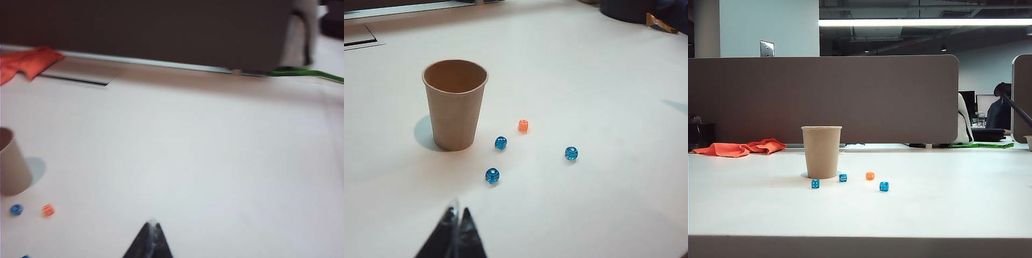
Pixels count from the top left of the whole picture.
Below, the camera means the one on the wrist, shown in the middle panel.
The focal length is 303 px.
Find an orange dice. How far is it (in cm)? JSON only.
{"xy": [522, 125], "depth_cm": 41.0}
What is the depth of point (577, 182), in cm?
34.6
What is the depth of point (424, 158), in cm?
35.8
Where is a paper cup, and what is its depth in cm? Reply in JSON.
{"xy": [454, 103], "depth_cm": 31.6}
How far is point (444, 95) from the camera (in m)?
0.311
